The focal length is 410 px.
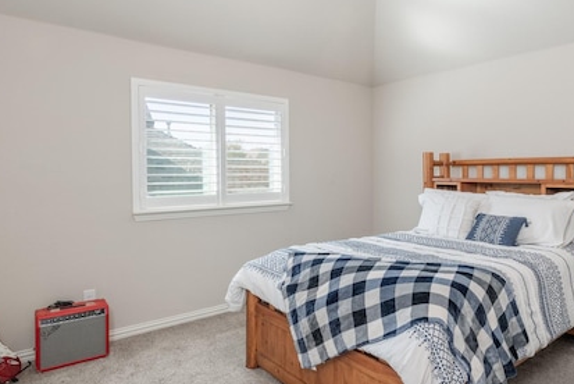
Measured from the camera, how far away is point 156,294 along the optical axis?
11.0ft

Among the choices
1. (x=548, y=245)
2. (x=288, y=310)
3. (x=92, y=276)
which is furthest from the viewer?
(x=92, y=276)

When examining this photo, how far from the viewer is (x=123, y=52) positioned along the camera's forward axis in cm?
313

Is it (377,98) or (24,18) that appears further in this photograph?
(377,98)

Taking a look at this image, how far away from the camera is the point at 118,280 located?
3.20m

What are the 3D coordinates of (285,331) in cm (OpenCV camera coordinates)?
(0, 78, 232)

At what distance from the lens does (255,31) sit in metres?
3.40

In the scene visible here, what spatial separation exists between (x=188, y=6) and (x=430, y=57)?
2.23 m

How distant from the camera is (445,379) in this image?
149 cm

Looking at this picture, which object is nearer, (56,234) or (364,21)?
(56,234)

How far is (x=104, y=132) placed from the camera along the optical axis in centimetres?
308

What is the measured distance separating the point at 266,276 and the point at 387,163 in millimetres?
2591

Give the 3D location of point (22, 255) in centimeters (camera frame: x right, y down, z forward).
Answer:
(-172, 41, 284)

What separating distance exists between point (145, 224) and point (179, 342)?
0.93 metres

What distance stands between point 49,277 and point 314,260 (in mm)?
1928

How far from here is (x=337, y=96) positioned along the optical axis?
4.34 m

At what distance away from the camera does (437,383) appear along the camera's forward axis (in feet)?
4.85

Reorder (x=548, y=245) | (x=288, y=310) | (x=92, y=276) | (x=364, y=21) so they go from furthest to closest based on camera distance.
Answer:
(x=364, y=21) → (x=92, y=276) → (x=548, y=245) → (x=288, y=310)

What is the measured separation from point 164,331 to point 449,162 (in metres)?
2.85

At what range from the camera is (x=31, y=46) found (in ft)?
9.22

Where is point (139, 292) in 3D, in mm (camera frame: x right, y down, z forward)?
(-1123, 773, 3284)

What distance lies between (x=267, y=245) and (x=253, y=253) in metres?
0.16
